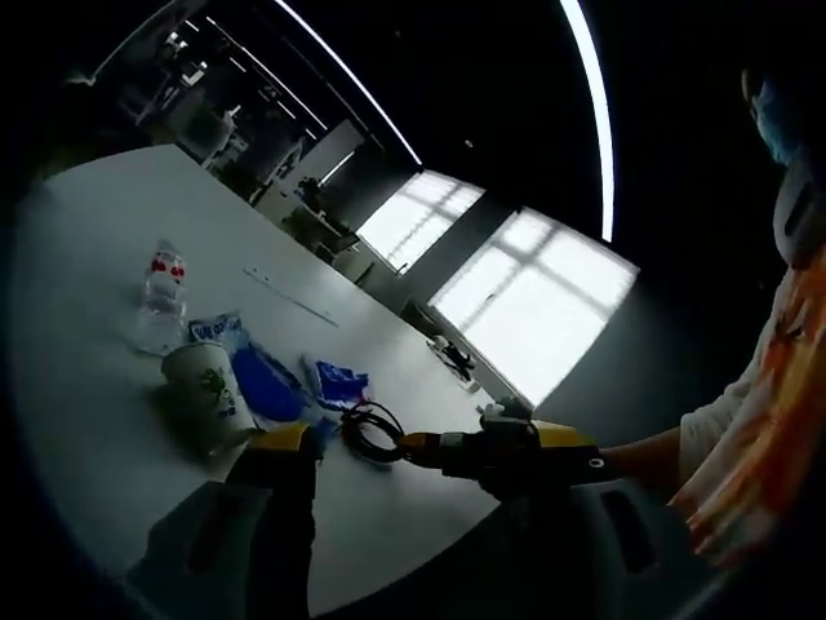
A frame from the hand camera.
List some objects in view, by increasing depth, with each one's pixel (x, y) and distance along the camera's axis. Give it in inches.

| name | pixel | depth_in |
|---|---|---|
| white paper cup | [220, 419] | 5.8 |
| blue plastic packet | [270, 390] | 10.9 |
| black cable | [352, 421] | 14.2 |
| blue plastic packet | [334, 388] | 16.1 |

